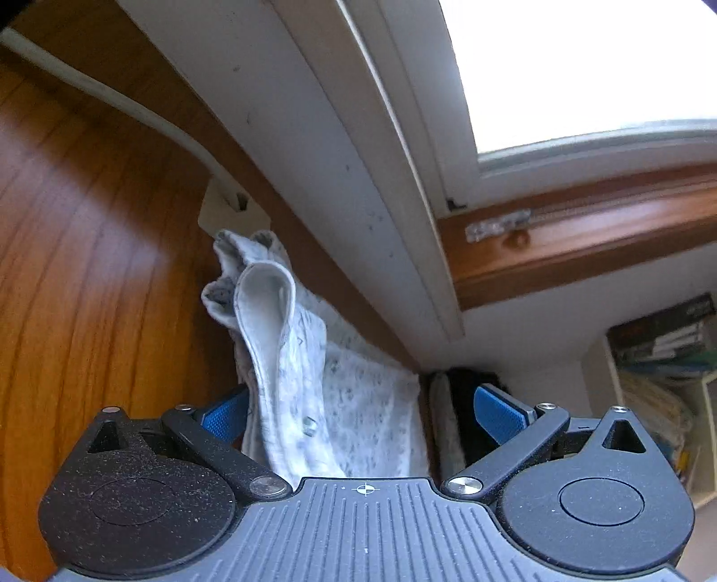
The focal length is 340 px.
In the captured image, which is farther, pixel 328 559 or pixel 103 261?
pixel 103 261

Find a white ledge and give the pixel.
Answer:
(323, 170)

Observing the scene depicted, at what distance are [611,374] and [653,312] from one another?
21.6 centimetres

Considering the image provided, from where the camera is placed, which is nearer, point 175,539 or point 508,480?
point 175,539

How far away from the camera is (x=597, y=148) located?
14.39 inches

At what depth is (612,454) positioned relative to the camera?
0.060 m

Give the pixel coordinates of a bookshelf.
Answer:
(663, 345)

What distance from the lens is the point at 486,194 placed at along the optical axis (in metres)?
0.423

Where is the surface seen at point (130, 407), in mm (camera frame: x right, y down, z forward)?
(-97, 39, 118)

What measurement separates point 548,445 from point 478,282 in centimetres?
34.7

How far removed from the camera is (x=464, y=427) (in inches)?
28.22

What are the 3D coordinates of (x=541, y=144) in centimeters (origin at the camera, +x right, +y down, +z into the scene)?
(24.5, -23.2, 37.7)

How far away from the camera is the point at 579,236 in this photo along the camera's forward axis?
392 mm

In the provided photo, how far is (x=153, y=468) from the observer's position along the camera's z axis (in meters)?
0.061

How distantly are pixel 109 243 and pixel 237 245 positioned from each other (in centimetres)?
6.3

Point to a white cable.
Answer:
(135, 108)

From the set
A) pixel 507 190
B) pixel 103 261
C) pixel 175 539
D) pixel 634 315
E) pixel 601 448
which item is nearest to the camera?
pixel 175 539

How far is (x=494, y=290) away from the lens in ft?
1.382

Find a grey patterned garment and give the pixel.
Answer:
(291, 358)

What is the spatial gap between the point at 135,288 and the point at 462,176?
37.7cm

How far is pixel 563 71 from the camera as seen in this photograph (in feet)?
0.938
